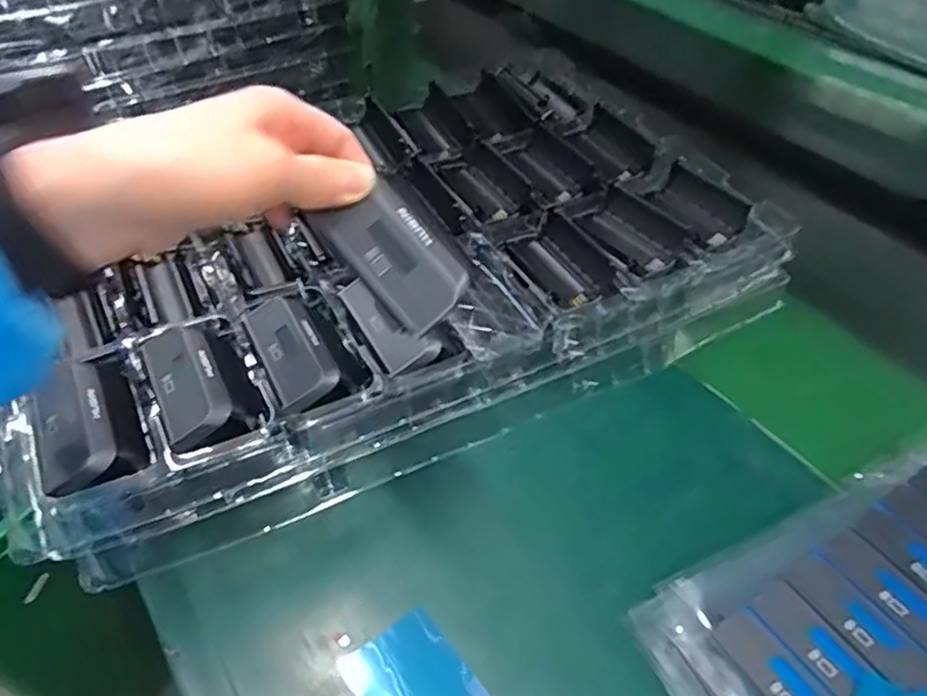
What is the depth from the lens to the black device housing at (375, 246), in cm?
28.7
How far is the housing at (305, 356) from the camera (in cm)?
36.7
